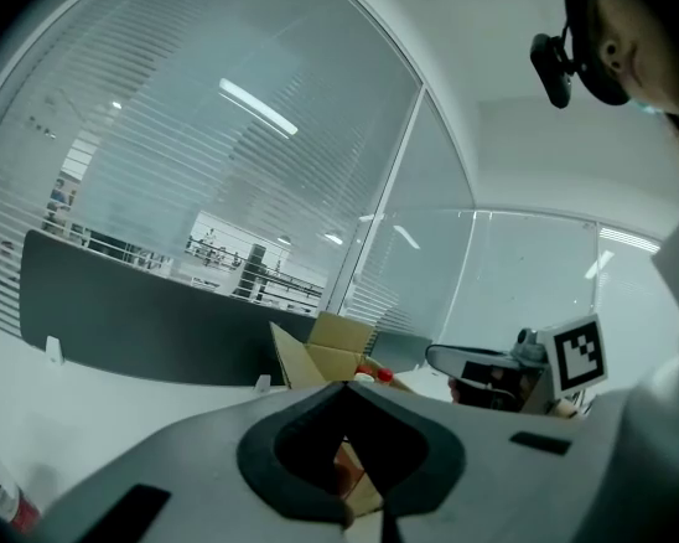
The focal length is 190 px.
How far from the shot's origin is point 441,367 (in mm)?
176

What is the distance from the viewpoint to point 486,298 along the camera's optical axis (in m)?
1.299

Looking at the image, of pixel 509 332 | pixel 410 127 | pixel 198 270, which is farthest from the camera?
pixel 509 332

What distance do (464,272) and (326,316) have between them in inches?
61.68

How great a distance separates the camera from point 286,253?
0.538 meters

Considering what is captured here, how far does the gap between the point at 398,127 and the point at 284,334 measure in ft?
3.151

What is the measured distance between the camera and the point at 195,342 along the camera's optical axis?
0.345 m

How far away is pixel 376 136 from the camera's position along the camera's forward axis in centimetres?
66.3

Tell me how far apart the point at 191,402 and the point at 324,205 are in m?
0.642

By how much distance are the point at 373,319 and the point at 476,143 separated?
1.973 metres

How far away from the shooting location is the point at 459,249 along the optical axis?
1403 mm

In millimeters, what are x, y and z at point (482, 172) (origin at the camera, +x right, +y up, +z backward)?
(1407, 1011, -1487)

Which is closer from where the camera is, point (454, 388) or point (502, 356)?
point (502, 356)

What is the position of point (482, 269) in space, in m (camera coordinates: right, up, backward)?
(1.242, 0.036, -1.391)

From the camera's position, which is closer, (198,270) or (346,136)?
(198,270)

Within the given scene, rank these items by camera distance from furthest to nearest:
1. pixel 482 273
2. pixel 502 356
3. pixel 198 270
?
pixel 482 273 → pixel 198 270 → pixel 502 356

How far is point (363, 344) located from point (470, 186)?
1.680 m

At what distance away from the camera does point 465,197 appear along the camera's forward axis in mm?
1354

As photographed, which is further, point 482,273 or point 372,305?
point 482,273

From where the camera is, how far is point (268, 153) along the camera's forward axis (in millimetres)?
448

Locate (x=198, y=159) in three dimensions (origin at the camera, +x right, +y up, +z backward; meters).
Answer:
(-0.331, 0.272, -0.352)

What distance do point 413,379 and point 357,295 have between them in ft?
2.385

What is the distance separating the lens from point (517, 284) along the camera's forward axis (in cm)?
115.9
